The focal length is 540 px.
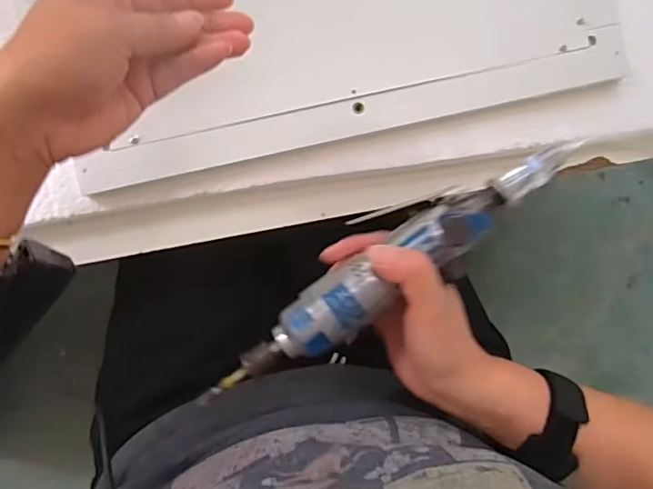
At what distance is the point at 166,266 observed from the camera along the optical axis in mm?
462

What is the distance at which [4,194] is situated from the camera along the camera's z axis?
271 mm

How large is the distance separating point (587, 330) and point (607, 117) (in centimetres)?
102.5

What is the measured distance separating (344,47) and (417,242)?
213mm

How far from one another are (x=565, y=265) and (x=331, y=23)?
1.047 metres

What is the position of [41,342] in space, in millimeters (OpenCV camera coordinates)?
(-656, 225, 1242)

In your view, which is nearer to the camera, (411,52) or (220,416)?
(220,416)

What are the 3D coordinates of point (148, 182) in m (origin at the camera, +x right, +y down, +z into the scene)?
(-0.137, -0.048, 0.415)

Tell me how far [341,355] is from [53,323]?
104.8 cm

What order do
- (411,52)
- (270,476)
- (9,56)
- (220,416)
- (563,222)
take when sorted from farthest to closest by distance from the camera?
(563,222)
(411,52)
(220,416)
(270,476)
(9,56)

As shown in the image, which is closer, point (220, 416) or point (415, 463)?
point (415, 463)

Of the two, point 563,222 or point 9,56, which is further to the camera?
point 563,222

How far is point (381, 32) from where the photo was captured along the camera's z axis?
0.457 meters

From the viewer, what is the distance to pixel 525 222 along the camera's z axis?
1291mm

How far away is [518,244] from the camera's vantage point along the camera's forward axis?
51.14 inches

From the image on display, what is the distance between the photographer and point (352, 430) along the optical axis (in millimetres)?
338

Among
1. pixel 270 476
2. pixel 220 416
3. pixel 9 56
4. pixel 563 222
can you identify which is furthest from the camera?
pixel 563 222

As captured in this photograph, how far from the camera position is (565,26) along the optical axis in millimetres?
417

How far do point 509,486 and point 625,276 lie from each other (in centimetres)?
126.1

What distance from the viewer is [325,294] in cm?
33.8

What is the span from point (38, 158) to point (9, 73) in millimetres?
43

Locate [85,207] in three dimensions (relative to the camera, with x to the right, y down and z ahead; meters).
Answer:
(-0.182, -0.028, 0.406)

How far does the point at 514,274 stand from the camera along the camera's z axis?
1.311 m
